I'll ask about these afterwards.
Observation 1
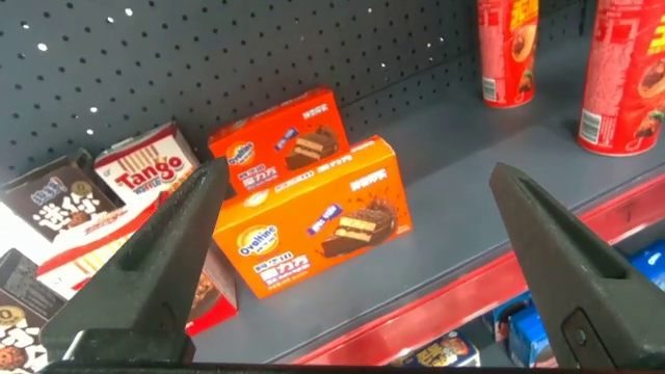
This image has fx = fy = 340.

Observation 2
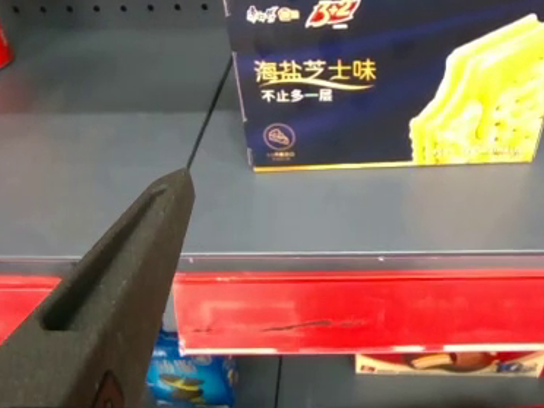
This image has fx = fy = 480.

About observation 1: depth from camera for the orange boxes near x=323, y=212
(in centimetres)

roughly 31.0 cm

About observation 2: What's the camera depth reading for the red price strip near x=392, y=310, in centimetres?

roughly 22.0 cm

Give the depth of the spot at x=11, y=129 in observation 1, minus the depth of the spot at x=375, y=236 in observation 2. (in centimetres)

16.1 cm

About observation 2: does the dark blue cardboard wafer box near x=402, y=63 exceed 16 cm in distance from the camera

yes

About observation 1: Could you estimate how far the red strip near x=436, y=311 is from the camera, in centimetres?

roughly 29.9 cm

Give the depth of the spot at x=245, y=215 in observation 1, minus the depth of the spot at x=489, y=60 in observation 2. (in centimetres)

6.1 cm

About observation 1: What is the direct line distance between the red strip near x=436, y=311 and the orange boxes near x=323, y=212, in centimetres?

roughly 13.3 cm

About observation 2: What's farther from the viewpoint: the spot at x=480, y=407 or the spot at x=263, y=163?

the spot at x=480, y=407

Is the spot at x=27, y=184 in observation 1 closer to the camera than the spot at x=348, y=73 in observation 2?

no

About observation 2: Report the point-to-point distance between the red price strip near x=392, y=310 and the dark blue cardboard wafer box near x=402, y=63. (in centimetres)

roughly 12.4 cm

